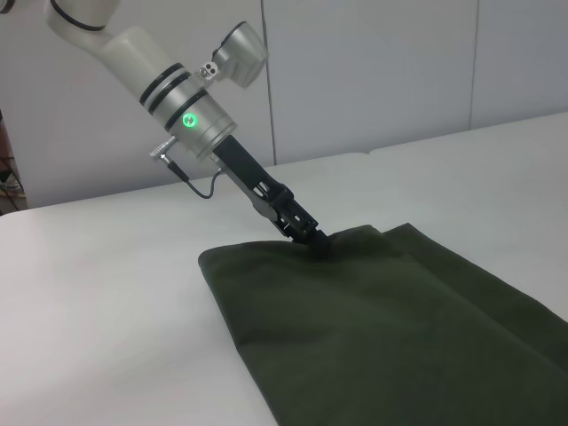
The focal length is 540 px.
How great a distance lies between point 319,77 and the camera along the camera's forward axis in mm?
884

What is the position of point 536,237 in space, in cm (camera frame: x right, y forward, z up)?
(27.1, 59.5, -2.5)

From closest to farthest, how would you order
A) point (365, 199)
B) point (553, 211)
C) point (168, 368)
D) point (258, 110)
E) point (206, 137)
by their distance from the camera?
point (168, 368) < point (206, 137) < point (553, 211) < point (365, 199) < point (258, 110)

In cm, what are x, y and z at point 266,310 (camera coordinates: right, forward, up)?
(-2.0, 48.7, -8.7)

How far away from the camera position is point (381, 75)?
3.004ft

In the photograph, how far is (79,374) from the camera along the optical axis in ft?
1.427

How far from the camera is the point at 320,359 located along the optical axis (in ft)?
1.395

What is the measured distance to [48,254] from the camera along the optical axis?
2.119 feet

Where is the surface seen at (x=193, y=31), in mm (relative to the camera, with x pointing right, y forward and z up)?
(-142, 800, 270)

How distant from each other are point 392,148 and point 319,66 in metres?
0.193

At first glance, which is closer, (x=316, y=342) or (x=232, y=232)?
(x=316, y=342)

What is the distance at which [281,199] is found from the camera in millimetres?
548

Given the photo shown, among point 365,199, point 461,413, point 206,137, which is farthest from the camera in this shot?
point 365,199

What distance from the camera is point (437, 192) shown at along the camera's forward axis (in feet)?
2.421

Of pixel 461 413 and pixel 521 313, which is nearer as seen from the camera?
pixel 461 413

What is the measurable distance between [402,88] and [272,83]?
0.234 m

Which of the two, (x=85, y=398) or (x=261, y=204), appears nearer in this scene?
(x=85, y=398)

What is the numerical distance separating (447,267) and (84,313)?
0.358 metres

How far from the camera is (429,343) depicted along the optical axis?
1.433 ft

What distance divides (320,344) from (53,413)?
0.206 meters

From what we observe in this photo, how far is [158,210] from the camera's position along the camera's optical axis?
2.461 feet

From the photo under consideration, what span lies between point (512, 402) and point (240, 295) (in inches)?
9.70

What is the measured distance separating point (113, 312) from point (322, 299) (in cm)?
20.0
